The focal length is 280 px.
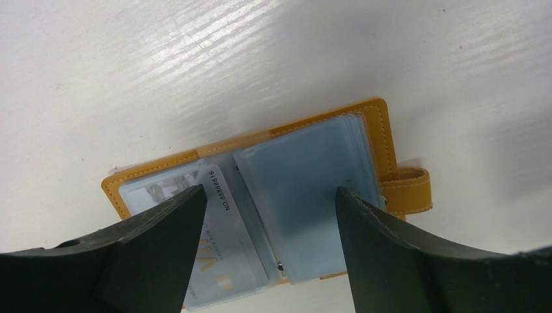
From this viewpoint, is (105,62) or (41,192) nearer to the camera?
(105,62)

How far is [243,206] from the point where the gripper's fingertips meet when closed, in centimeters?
1.9

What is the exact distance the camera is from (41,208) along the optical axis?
6.82 inches

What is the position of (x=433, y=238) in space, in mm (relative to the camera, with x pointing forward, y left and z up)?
(80, -44, -22)

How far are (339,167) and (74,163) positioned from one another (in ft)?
0.488

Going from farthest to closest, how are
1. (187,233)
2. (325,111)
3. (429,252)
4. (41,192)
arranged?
(41,192) → (325,111) → (187,233) → (429,252)

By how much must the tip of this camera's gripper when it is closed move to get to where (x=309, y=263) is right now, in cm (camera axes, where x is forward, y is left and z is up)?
(2.0, -2.3, -4.6)

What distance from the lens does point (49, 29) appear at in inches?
5.20

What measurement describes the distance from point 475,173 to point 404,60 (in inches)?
2.98

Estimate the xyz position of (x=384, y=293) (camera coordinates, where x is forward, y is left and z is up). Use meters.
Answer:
(0.080, -0.030, -0.038)

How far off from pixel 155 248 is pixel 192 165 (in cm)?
6.5

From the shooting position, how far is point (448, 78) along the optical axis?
0.442ft

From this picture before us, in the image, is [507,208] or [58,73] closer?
[58,73]

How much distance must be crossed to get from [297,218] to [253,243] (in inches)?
1.23

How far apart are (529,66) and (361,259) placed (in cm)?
12.2

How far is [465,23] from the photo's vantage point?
12.5cm

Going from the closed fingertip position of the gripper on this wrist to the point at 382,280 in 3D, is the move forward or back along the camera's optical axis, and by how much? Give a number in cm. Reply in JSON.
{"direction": "back", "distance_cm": 6.8}

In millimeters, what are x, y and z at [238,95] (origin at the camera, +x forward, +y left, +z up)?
(142, 21, 32)

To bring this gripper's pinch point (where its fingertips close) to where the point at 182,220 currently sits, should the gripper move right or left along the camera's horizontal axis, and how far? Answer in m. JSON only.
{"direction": "left", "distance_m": 0.035}

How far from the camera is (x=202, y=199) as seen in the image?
14.3cm

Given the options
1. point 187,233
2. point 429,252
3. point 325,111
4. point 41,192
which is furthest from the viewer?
point 41,192

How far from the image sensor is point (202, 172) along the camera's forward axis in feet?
0.489

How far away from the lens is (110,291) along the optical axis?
0.221 ft

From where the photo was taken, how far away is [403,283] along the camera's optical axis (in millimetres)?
68

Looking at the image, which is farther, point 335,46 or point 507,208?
point 507,208

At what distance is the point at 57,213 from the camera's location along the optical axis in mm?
174

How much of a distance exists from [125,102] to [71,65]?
30mm
